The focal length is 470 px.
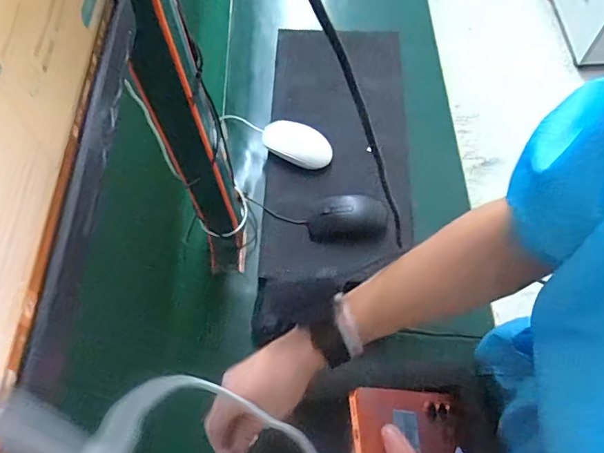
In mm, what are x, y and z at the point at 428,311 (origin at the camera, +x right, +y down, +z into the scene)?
(111, 75, 416)

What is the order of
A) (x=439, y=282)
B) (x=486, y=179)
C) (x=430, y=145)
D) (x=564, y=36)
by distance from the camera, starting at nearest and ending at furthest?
(x=439, y=282) → (x=430, y=145) → (x=486, y=179) → (x=564, y=36)

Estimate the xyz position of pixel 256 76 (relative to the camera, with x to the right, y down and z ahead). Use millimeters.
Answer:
(-81, -266, 833)

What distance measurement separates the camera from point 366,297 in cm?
42.9

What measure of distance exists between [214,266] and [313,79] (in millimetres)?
368

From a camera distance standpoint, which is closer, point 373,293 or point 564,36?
point 373,293

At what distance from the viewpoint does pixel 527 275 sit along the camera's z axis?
1.272ft

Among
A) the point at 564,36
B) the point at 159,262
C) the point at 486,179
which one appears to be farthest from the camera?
the point at 564,36

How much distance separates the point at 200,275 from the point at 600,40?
5.452 ft

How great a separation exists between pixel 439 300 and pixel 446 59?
60.56 inches

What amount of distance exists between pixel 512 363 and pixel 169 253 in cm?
44.6

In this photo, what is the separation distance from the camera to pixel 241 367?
451 millimetres

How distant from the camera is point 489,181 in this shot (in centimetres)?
150.2

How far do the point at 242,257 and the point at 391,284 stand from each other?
11.95 inches

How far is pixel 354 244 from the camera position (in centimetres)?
65.3

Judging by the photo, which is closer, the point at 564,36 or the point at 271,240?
the point at 271,240

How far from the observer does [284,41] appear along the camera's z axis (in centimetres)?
82.3

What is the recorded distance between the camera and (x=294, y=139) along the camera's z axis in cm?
70.9

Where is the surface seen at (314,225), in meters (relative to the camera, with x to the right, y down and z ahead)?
(0.017, -0.001, 0.655)

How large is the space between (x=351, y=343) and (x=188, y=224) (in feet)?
1.090

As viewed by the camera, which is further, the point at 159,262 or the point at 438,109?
the point at 438,109

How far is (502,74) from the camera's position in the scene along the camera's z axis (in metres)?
1.686

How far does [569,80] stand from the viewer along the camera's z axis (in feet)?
5.532
